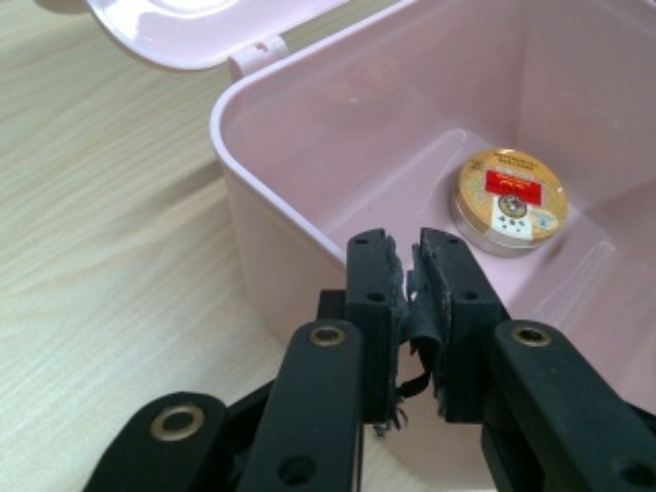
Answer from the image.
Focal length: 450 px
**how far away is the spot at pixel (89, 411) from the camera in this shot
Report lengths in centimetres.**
About 20.9 cm

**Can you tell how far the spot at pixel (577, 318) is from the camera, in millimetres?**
About 251 mm

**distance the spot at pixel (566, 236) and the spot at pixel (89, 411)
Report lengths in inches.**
About 11.3 in

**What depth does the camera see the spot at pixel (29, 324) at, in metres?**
About 0.227 m

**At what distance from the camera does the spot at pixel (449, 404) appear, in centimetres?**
About 7.9 cm

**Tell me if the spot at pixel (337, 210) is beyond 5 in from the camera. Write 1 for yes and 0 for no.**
1

